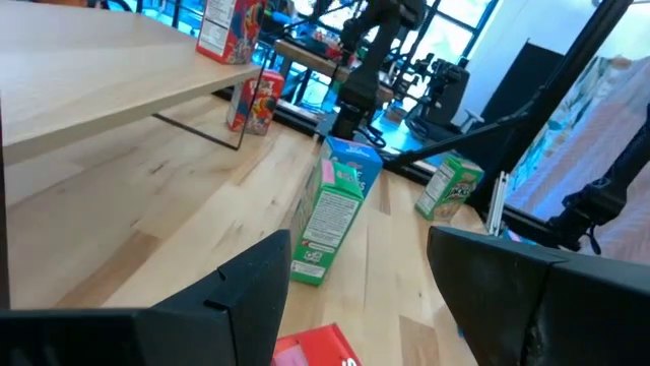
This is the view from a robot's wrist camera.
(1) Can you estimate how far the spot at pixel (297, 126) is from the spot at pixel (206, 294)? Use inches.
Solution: 28.6
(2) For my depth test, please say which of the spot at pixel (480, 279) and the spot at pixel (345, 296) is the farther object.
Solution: spot at pixel (345, 296)
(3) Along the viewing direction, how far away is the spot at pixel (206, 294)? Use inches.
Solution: 2.5
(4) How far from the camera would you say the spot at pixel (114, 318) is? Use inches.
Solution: 1.4
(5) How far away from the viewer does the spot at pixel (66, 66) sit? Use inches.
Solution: 9.3
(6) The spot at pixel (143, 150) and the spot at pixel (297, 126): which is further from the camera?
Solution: spot at pixel (297, 126)
